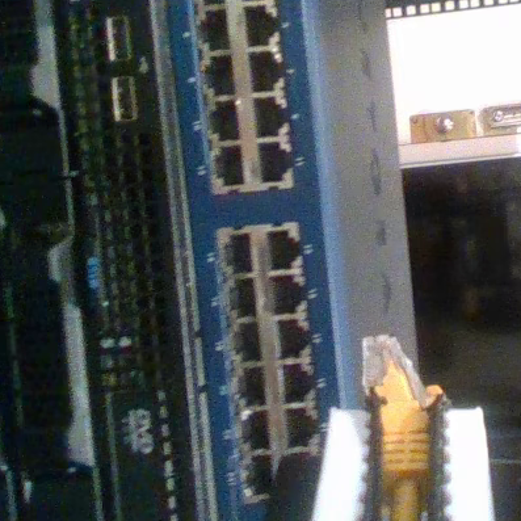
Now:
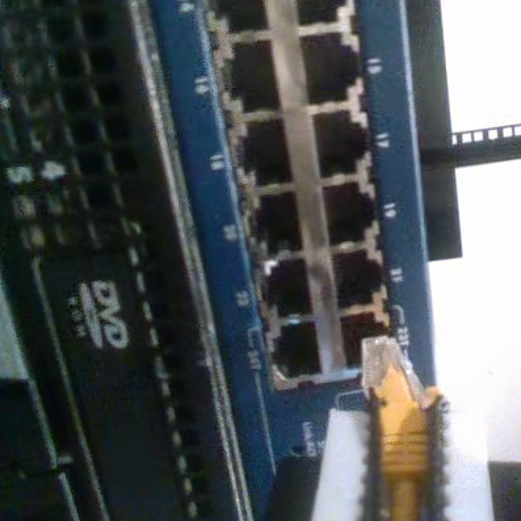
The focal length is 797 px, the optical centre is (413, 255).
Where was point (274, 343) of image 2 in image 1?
[246, 468]
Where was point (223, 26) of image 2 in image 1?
[231, 269]
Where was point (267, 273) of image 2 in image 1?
[244, 418]
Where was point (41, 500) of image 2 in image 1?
out of view
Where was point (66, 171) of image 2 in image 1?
[131, 343]
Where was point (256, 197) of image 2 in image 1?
[241, 368]
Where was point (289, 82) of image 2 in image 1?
[264, 300]
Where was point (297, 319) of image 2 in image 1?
[261, 452]
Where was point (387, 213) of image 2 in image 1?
[320, 383]
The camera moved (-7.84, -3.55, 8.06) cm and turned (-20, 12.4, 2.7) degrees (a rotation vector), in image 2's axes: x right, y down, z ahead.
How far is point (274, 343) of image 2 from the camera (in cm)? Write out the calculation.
Same point in image 1: (246, 468)
Lens distortion: small
Without the rotation = (246, 468) rotated by (20, -12.4, -2.7) degrees = (66, 201)
Shift in x = 66 - 274 = -208 px
Pixels from centre = 66 - 413 = -347 px
Depth = (focal length * move right - pixels from centre * move ahead) / shift = (797 * (-7.84) - (-347) * 8.06) / (-208) = (-6248.48 - (-2796.82)) / (-208) = -3451.66 / (-208) = 16.6 cm
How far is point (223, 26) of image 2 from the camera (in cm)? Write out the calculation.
Same point in image 1: (231, 269)
Lens distortion: small
Without the rotation = (231, 269) rotated by (20, -12.4, -2.7) degrees = (12, -17)
Shift in x = 12 - 223 = -211 px
Pixels from centre = 12 - 413 = -401 px
Depth = (focal length * move right - pixels from centre * move ahead) / shift = (797 * (-7.84) - (-401) * 8.06) / (-211) = (-6248.48 - (-3232.06)) / (-211) = -3016.42 / (-211) = 14.3 cm
